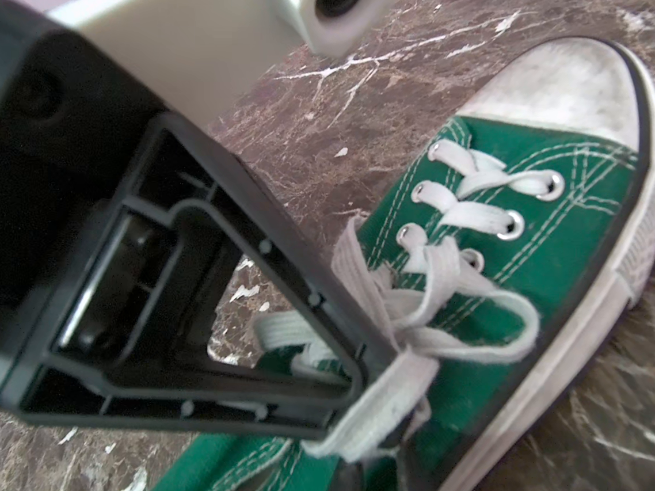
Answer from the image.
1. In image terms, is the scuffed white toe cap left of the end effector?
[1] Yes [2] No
2
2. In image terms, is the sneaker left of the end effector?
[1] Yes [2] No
2
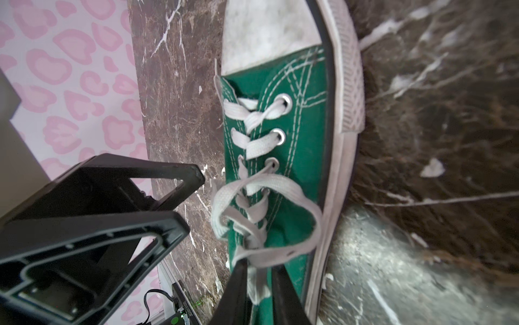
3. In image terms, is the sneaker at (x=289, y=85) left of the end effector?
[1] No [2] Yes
1
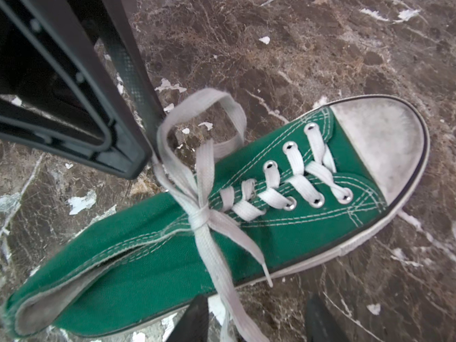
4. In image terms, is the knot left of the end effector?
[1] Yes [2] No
1
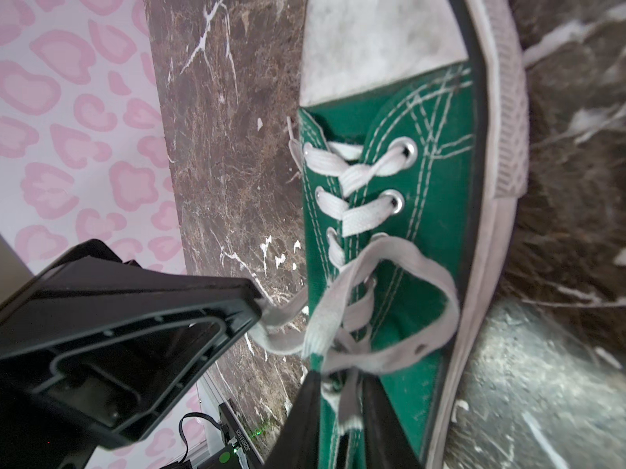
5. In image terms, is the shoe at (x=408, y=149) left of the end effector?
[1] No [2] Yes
1
